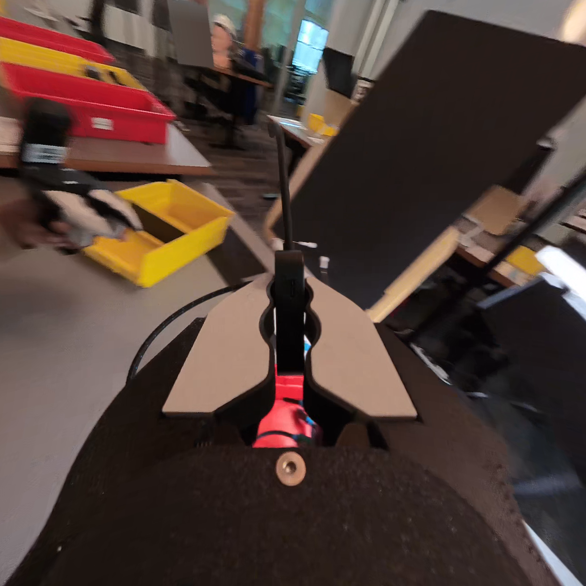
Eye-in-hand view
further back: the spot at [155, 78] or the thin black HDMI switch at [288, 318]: spot at [155, 78]
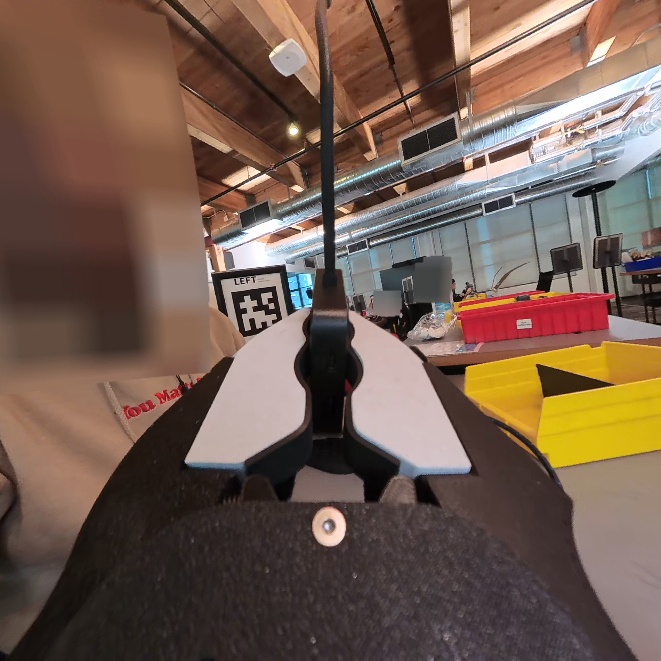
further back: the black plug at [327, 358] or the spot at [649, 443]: spot at [649, 443]
